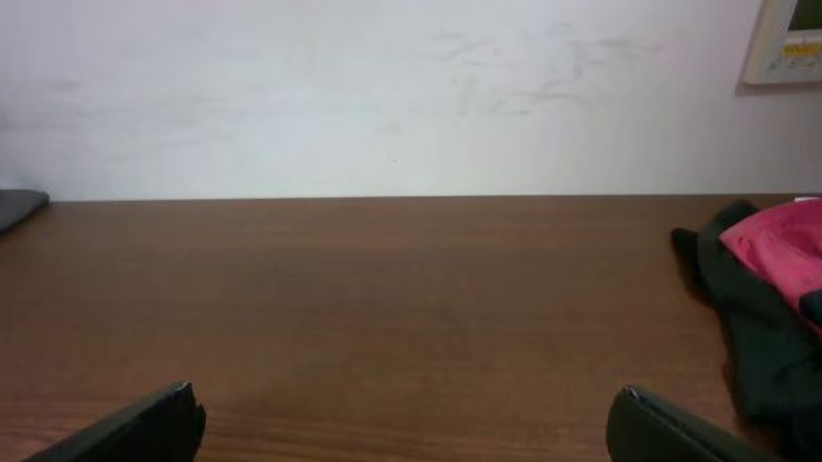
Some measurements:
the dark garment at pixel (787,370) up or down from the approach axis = Down.
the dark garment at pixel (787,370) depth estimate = 30.1 cm.
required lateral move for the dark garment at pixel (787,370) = Right.
